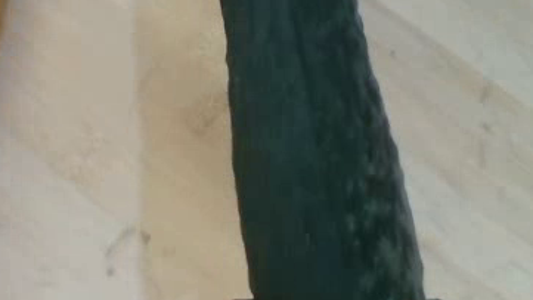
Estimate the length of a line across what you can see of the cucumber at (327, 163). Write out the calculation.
Real size ≈ 3.2 cm
Opposite edges: (234, 178), (398, 153)
Size in pixels = sqrt((398 - 234)^2 + (178 - 153)^2) = 166 px
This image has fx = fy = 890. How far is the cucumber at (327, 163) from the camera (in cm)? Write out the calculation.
Depth = focal length * real size / size in pixels = 890 * 3.2 / 166 = 17.2 cm
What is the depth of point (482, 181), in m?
0.349
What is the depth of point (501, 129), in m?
0.354
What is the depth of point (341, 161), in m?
0.162
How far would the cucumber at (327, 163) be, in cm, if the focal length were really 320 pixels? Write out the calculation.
Depth = focal length * real size / size in pixels = 320 * 3.2 / 166 = 6.2 cm
